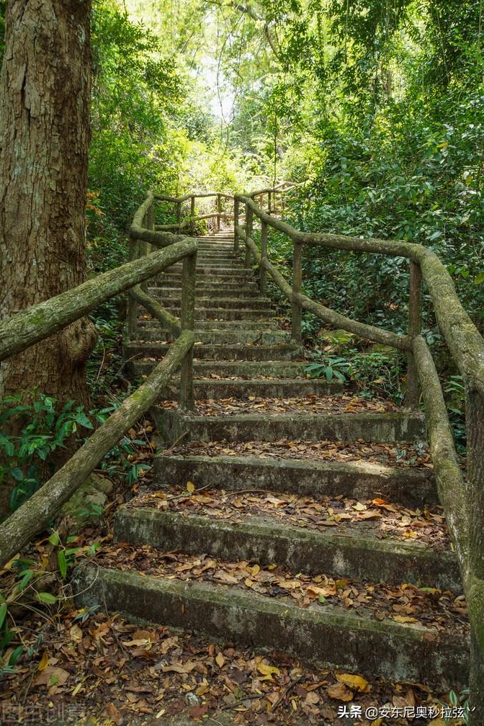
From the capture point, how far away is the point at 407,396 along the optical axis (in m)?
3.08

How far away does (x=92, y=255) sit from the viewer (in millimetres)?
6295

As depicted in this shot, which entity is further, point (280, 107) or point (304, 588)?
point (280, 107)

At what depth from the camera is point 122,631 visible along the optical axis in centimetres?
202

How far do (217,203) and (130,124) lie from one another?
4.45m

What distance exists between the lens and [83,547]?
2356mm

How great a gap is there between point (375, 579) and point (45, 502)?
136 cm

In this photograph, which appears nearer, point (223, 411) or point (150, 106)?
point (223, 411)

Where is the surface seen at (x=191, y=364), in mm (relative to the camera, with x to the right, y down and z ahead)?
(-318, 11, 3196)

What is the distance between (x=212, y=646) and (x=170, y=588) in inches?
10.7

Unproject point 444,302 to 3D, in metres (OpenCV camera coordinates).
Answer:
(0.79, -0.24, 1.96)

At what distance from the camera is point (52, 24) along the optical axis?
265 centimetres

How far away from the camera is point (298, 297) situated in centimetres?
413

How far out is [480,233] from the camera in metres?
4.32

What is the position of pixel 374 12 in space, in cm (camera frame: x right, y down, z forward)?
(150, -396, 567)

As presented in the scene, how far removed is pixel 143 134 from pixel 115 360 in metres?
7.99

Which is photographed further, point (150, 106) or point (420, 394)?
point (150, 106)

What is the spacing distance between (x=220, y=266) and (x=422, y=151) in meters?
3.06

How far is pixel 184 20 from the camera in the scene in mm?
7921

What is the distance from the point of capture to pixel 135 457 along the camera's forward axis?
10.1 feet

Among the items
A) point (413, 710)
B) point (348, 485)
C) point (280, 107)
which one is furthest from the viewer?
point (280, 107)

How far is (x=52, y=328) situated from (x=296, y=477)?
1.51 meters

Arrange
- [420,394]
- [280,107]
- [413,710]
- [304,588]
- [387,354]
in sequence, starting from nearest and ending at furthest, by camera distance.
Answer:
1. [413,710]
2. [304,588]
3. [420,394]
4. [387,354]
5. [280,107]
